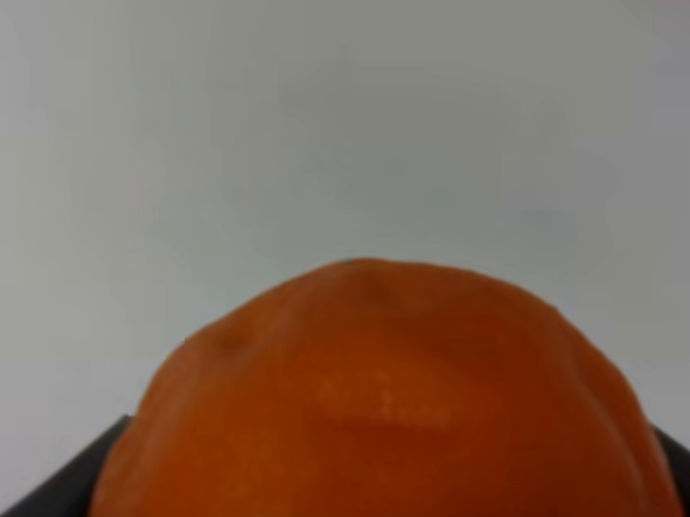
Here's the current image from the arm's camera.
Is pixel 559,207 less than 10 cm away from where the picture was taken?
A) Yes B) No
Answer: B)
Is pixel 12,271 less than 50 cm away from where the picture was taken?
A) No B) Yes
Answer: B)
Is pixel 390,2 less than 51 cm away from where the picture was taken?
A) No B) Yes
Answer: B)
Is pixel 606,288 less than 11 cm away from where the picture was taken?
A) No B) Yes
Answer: A)
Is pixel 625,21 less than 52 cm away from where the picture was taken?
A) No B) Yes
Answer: B)
